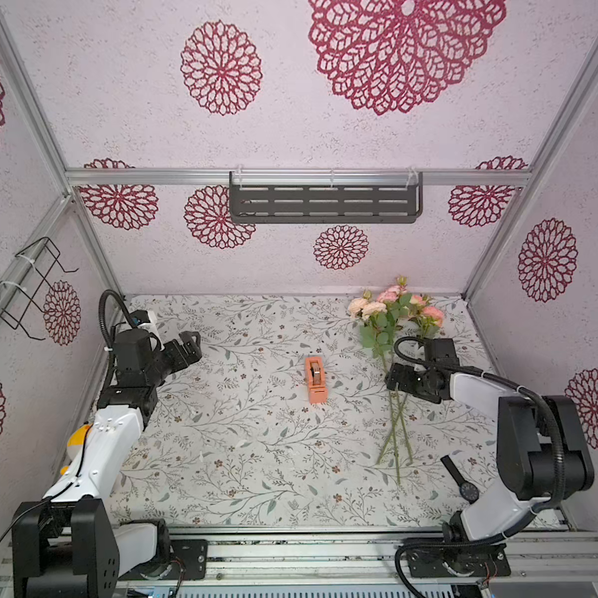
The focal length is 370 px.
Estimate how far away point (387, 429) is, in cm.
94.2
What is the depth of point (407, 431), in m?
0.934
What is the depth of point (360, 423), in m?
0.951
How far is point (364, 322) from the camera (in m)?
1.166
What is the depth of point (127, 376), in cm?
64.1
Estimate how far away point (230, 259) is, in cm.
117.2
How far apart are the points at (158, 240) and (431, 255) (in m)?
0.846
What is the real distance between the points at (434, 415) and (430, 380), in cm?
25.5
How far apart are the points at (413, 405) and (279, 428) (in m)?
0.363
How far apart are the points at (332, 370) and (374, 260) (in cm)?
39.3
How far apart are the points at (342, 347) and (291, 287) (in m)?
0.288
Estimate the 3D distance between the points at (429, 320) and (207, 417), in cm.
71.5
